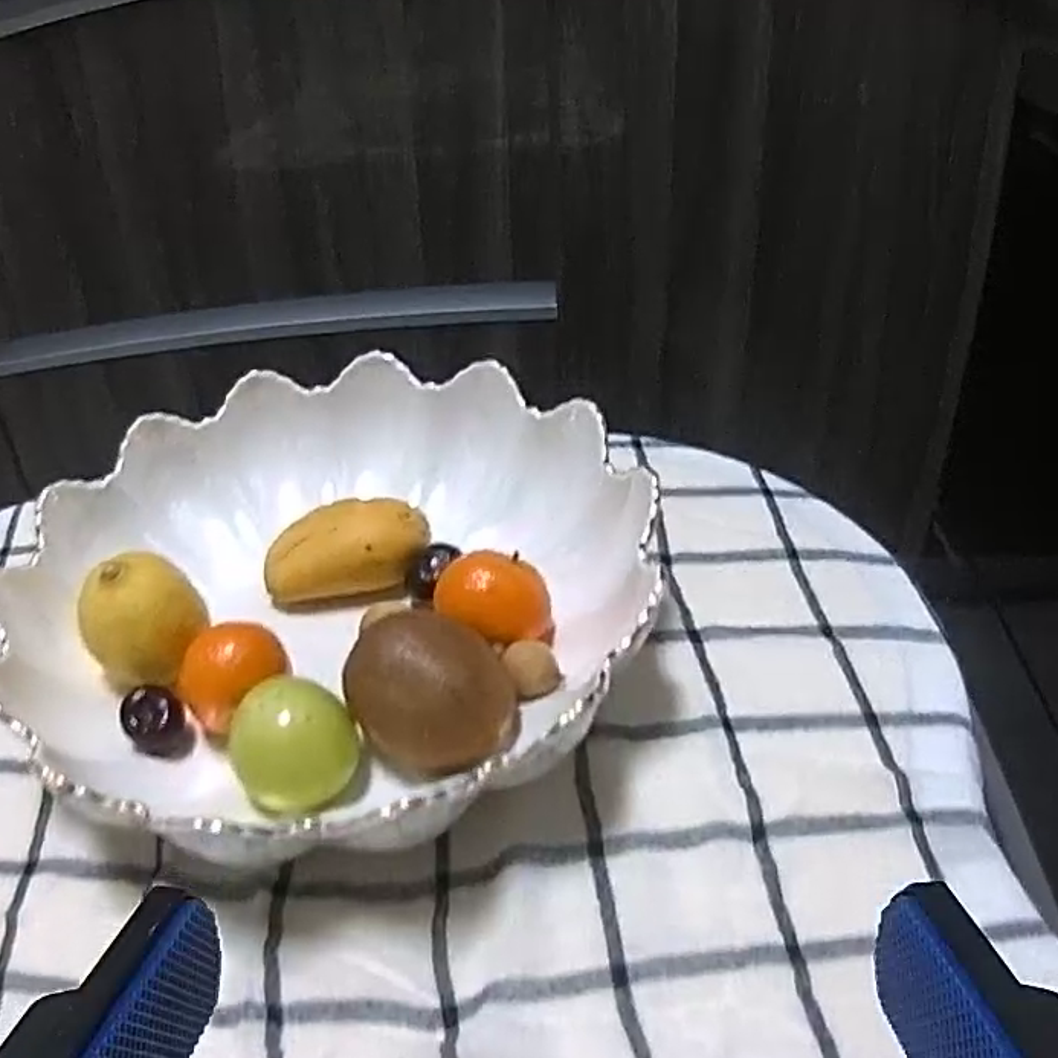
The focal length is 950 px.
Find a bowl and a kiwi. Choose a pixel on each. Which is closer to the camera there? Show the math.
Bowl: pixel (510, 475), depth ≈ 44.8 cm
Kiwi: pixel (425, 681), depth ≈ 33.0 cm
Comparison: 33.0 < 44.8
Closer to the camera: kiwi
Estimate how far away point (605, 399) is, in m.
0.907
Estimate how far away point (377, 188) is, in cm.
74.9
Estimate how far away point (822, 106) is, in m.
0.703
